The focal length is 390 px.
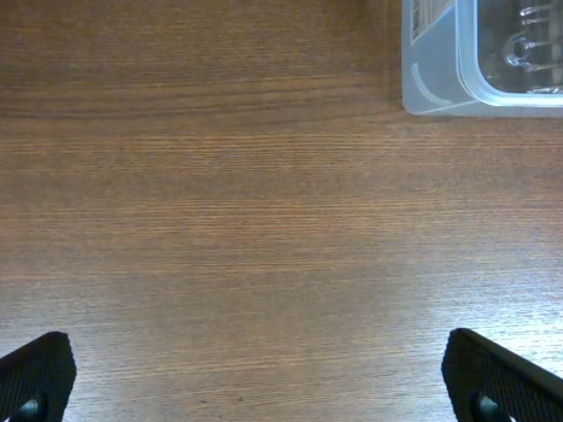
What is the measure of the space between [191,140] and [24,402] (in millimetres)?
210

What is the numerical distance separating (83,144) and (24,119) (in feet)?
0.14

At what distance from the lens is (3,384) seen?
6.8 cm

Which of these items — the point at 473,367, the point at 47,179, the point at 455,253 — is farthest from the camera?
the point at 455,253

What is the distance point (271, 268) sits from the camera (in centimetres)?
27.6

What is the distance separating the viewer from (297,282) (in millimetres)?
279

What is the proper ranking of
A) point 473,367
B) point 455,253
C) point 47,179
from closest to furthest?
point 473,367, point 47,179, point 455,253

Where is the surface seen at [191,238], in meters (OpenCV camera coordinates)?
(-0.063, 0.019, 0.269)

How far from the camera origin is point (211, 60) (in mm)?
263

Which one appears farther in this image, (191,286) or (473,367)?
(191,286)

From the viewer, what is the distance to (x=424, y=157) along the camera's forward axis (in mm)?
282

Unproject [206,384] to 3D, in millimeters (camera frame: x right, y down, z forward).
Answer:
(-54, 124, 277)

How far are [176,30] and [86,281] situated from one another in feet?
0.60

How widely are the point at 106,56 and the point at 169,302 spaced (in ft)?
0.57

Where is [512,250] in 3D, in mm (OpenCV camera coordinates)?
(169, 29, 293)

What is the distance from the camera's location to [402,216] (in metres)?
0.28

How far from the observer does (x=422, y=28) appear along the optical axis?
23.4 cm

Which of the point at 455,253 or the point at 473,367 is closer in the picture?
the point at 473,367

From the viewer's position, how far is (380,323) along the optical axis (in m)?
0.29

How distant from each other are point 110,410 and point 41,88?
0.752 feet

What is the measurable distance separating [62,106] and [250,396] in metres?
0.24

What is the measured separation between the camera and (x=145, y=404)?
0.27 meters

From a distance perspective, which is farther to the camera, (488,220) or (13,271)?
(488,220)
